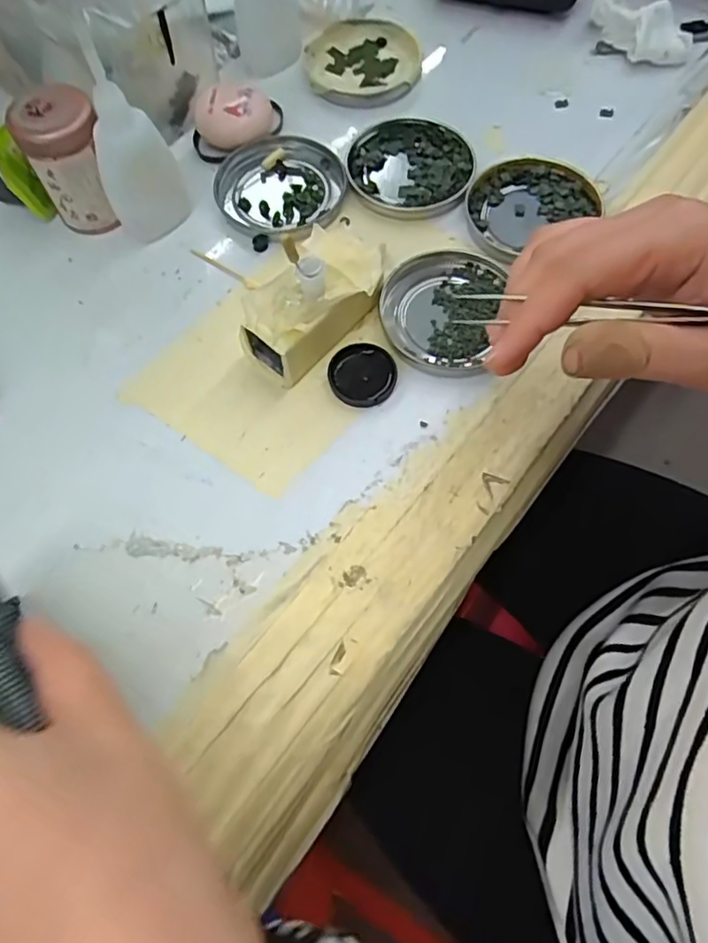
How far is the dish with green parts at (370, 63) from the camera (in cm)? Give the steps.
Edges: (303, 60), (422, 60)
True size ≈ 8.3 cm
Size in pixels = 422 − 303 = 119 px
Focal length ≈ 600 px
Depth = focal length × true size ÷ size in pixels = 600 × 8.3 ÷ 119 = 41.8 cm
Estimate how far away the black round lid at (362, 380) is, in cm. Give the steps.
Edges: (327, 375), (397, 375)
True size ≈ 3.7 cm
Size in pixels = 397 − 327 = 70 px
Depth = focal length × true size ÷ size in pixels = 600 × 3.7 ÷ 70 = 31.7 cm
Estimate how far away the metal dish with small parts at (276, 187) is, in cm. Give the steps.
Edges: (213, 187), (347, 187)
True size ≈ 8.4 cm
Size in pixels = 347 − 213 = 134 px
Depth = focal length × true size ÷ size in pixels = 600 × 8.4 ÷ 134 = 37.6 cm
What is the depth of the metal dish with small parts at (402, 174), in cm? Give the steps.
Edges: (346, 167), (475, 167)
True size ≈ 8.0 cm
Size in pixels = 475 − 346 = 129 px
Depth = focal length × true size ÷ size in pixels = 600 × 8.0 ÷ 129 = 37.2 cm
